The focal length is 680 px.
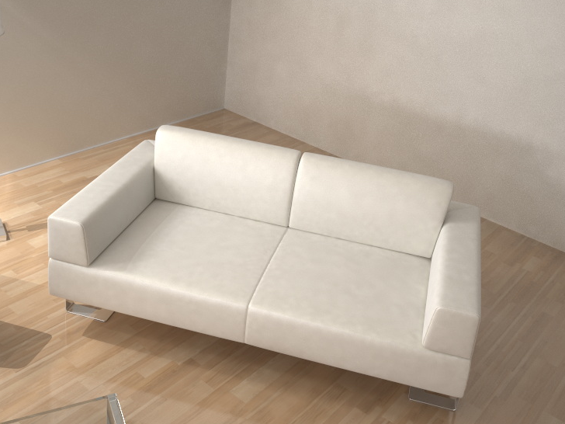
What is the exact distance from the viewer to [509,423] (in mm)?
2924

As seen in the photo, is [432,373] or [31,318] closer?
[432,373]

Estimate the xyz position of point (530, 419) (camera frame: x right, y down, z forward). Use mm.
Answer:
(1027, 846, 2950)

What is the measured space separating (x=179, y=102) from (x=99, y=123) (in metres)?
0.72

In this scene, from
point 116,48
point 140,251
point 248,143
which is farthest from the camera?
point 116,48

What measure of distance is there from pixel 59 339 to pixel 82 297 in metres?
0.25

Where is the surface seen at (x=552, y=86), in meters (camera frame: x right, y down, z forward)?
(1.57, -0.71, 3.81)

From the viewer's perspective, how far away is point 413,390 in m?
3.03

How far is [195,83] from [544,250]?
283 centimetres

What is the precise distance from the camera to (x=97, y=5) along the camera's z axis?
4315mm

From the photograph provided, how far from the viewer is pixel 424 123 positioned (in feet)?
14.6

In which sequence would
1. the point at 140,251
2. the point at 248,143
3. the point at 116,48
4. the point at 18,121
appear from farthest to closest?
the point at 116,48, the point at 18,121, the point at 248,143, the point at 140,251

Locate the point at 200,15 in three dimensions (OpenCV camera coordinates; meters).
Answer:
(-0.63, -1.48, 5.03)

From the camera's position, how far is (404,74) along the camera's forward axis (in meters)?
4.42

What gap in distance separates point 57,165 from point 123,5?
1.14 meters

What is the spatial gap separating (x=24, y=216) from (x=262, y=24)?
2.24 m

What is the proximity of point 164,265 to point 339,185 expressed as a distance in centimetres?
86

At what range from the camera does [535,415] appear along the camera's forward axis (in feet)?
9.76

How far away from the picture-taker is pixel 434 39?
4.19 metres

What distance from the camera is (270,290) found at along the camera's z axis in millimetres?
2891

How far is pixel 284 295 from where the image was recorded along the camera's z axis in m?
2.87

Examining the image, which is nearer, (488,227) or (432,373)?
(432,373)

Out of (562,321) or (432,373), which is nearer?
(432,373)
